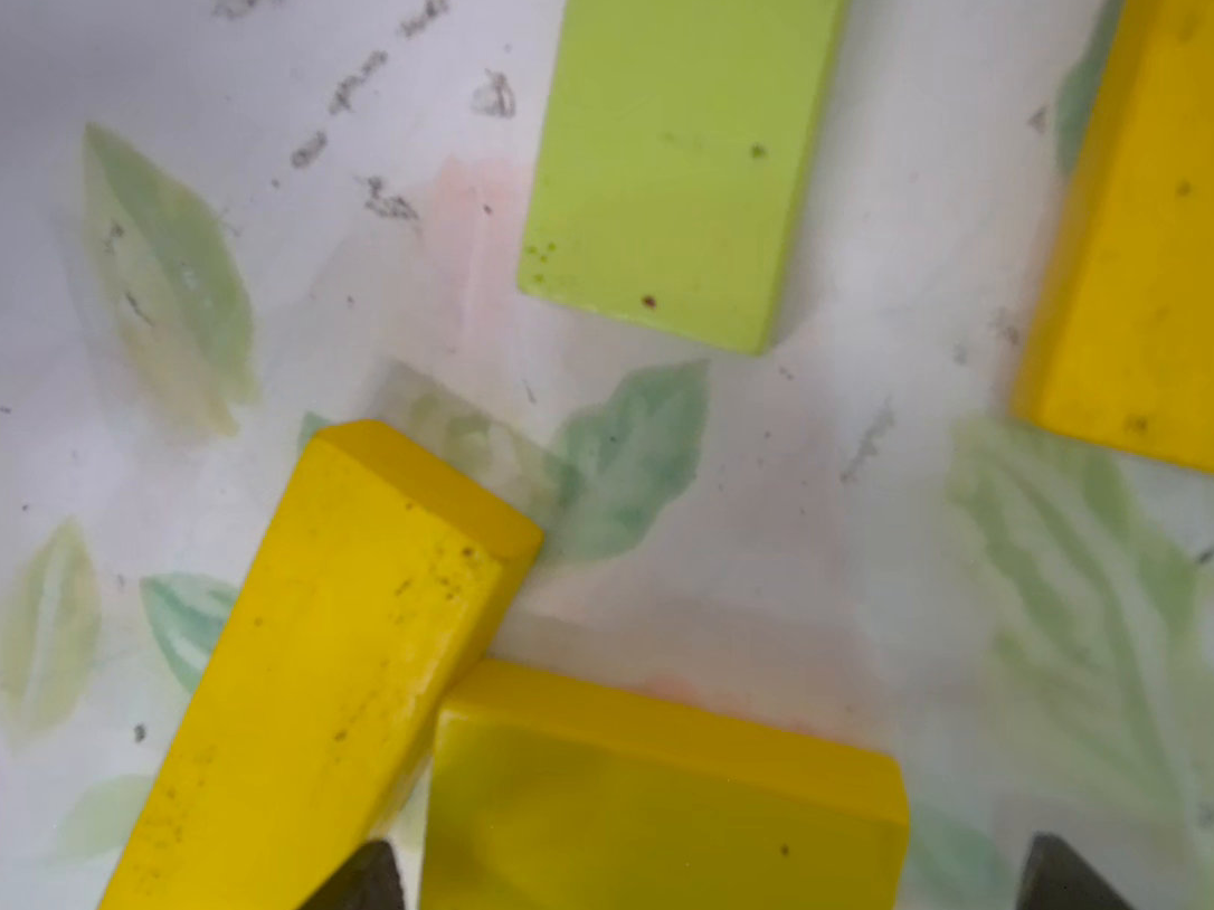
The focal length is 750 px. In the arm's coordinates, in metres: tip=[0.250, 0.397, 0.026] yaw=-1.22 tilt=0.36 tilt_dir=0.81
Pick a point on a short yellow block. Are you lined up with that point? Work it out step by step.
Short yellow block: pixel (665, 851)
Spot straight below the gripper: (714, 861)
Gap right in the picture ≈ -0.007 m
Gap up in the picture ≈ 0.001 m
Picture right, in the arm's axes = (cos(yaw), sin(yaw)) = (cos(-1.22), sin(-1.22)) = (0.344, -0.939)
Picture up, in the arm's axes = (-sin(yaw), cos(yaw)) = (0.939, 0.344)
Move = gap right × picture right + gap up × picture up = -0.007 × (0.344, -0.939) + 0.001 × (0.939, 0.344) = (-0.001, 0.007) m
Target = tip + move = (0.250, 0.397) + (-0.001, 0.007) = (0.249, 0.404) m
Length of the move = √((-0.001)² + 0.007²) = 0.007 m
Lined up (within 0.02 m)? 0.007 < 0.02, so yes
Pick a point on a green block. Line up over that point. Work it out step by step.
Green block: pixel (700, 27)
Spot straight below the gripper: (714, 861)
Gap right in the picture ≈ -0.002 m
Gap up in the picture ≈ 0.092 m
Picture right, in the arm's axes = (cos(yaw), sin(yaw)) = (cos(-1.22), sin(-1.22)) = (0.344, -0.939)
Picture up, in the arm's axes = (-sin(yaw), cos(yaw)) = (0.939, 0.344)
Move = gap right × picture right + gap up × picture up = -0.002 × (0.344, -0.939) + 0.092 × (0.939, 0.344) = (0.086, 0.034) m
Target = tip + move = (0.250, 0.397) + (0.086, 0.034) = (0.336, 0.431) m
Length of the move = √(0.086² + 0.034²) = 0.092 m
Lined up already (within 0.02 m)? 0.092 ≥ 0.02, so no
